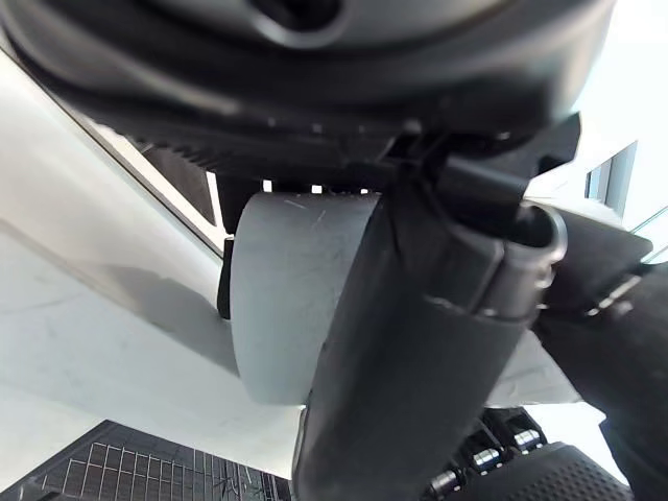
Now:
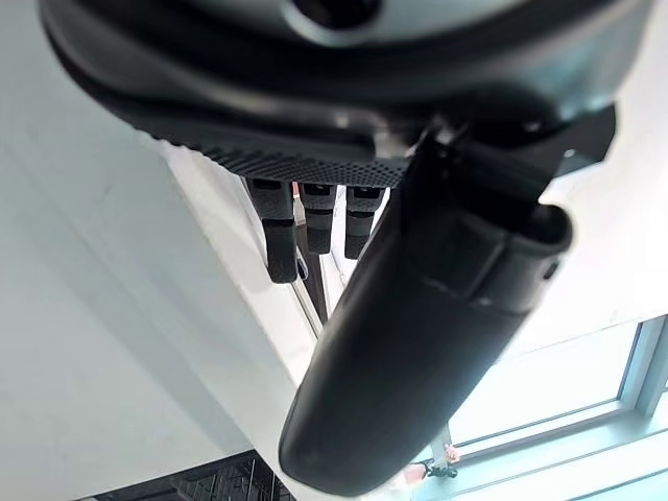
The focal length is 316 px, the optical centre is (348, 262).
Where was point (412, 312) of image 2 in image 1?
on the gripper
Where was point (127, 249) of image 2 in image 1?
out of view
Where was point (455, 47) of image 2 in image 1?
on the gripper
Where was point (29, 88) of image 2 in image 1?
out of view
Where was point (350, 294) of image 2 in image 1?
on the gripper
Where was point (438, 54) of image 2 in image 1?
on the gripper
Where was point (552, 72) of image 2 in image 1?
on the gripper
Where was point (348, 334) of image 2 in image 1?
on the gripper
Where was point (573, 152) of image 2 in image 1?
on the gripper
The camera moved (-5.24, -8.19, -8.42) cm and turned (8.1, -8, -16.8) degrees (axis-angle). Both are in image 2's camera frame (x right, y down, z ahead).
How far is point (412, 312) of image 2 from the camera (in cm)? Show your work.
Match in image 1: it moves with the camera, so can't triangulate
Estimated depth: about 5.6 cm
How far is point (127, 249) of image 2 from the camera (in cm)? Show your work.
Match in image 1: out of view, so can't triangulate
Estimated depth: about 12.3 cm
